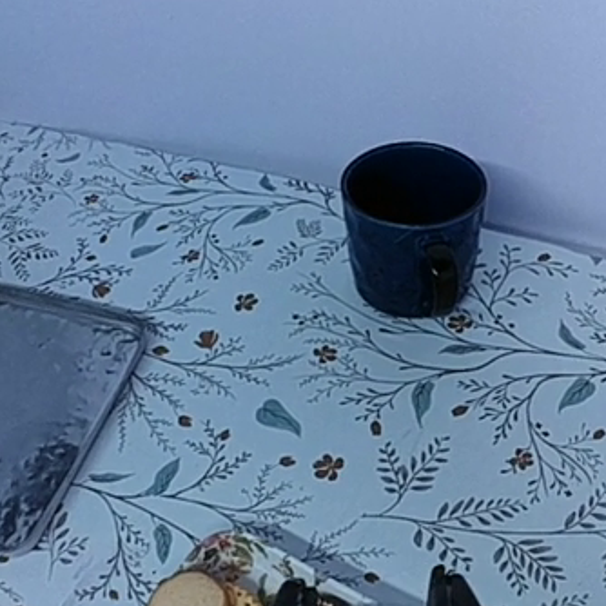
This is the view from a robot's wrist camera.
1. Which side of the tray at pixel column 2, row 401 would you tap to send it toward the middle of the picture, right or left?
Left.
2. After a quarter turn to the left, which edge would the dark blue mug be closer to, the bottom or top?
Top.
